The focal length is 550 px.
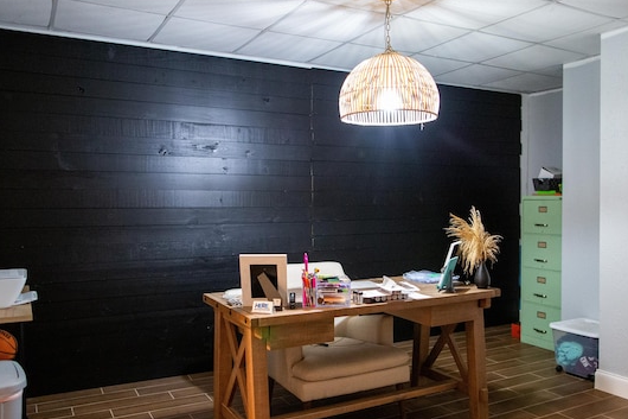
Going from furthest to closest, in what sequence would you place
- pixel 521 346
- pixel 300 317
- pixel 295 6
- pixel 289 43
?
pixel 521 346 > pixel 289 43 > pixel 295 6 > pixel 300 317

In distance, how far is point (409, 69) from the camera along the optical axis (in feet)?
9.25

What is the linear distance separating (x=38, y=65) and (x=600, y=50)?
400 centimetres

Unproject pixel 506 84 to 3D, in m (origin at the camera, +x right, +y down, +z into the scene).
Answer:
(1.89, -1.22, 5.43)

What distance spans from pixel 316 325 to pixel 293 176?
2101 mm

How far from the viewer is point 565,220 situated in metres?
4.72

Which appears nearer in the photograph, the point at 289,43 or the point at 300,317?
the point at 300,317

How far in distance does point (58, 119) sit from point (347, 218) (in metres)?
2.41

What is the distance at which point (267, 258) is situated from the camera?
2.77 m

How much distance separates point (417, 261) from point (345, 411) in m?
2.56

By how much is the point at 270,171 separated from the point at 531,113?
3.05 m

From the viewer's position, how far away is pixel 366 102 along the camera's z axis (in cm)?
285

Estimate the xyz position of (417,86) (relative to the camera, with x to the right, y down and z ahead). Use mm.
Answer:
(527, -626, 2815)

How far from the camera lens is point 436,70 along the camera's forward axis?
4878mm

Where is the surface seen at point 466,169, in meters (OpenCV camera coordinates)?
(1.53, -0.40, 5.54)

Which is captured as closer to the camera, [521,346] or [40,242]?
[40,242]

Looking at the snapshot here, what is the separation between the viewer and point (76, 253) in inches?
153

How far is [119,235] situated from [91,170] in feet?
1.62

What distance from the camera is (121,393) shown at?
12.7ft

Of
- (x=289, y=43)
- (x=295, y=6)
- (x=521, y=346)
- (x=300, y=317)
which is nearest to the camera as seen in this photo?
(x=300, y=317)

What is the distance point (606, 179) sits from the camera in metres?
3.80

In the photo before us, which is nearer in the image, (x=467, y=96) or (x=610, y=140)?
(x=610, y=140)

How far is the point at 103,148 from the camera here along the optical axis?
13.0 ft
